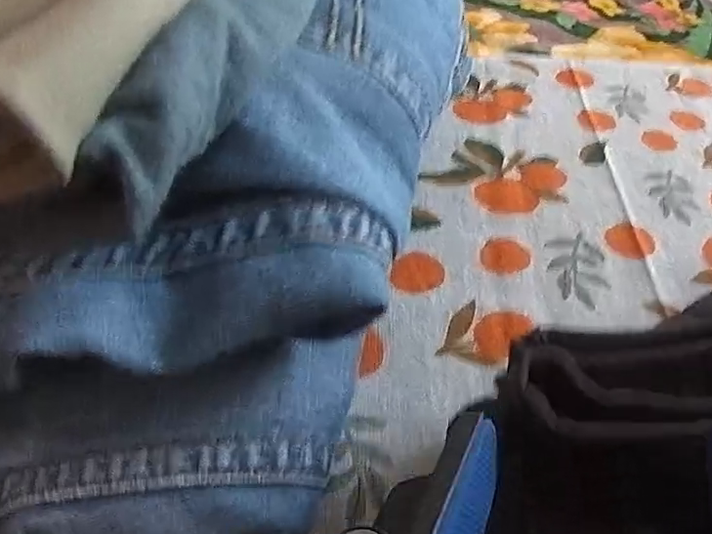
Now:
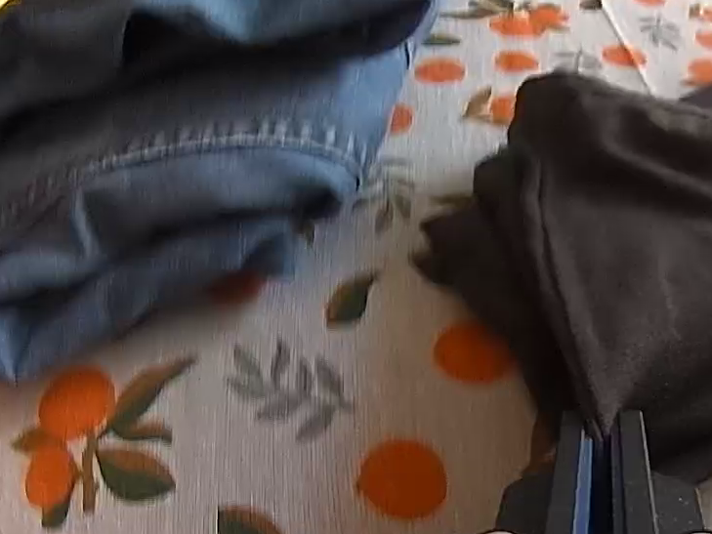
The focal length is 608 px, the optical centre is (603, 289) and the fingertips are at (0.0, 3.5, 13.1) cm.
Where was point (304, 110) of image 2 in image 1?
[249, 424]
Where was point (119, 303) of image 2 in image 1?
out of view
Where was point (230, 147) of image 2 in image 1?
[170, 489]
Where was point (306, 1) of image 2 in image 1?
[226, 317]
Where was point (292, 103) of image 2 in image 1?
[234, 415]
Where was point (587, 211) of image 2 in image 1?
out of view
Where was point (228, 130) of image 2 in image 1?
[164, 462]
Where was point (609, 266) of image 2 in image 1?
out of view
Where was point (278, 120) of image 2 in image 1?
[220, 443]
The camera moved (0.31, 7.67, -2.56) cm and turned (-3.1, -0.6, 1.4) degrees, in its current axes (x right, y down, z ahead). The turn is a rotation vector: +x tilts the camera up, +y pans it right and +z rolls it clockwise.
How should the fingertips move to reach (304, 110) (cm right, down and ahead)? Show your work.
Same point in image 1: (249, 424)
Lens distortion: too large to triangulate
Depth by eye ≈ 14.9 cm
Right of the camera ≈ -8.3 cm
Down from the camera ≈ -5.0 cm
From the fingertips = (right, down, depth) - fingertips = (-8.3, -5.0, 14.9) - (0.0, 3.5, 13.1) = (-8.3, -8.5, 1.8) cm
Would closing now pinch that exact spot? no
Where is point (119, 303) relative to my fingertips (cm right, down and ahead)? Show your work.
Same point in image 1: out of view, so can't triangulate
Depth by eye ≈ 12.1 cm
Right of the camera ≈ -12.6 cm
Down from the camera ≈ 0.4 cm
From the fingertips = (right, down, depth) - fingertips = (-12.6, 0.4, 12.1) - (0.0, 3.5, 13.1) = (-12.6, -3.1, -1.0) cm
Would closing now pinch that exact spot? no
